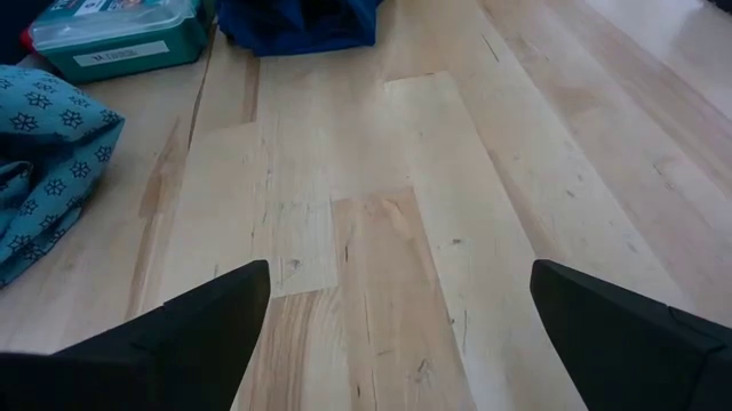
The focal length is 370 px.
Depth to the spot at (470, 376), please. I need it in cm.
13.7 cm
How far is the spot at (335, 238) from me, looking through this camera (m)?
0.181 m
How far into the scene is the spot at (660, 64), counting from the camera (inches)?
8.8 in
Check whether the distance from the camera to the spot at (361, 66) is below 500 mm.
Yes
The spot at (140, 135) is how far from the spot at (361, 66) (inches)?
6.3 in
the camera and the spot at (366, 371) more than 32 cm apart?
No
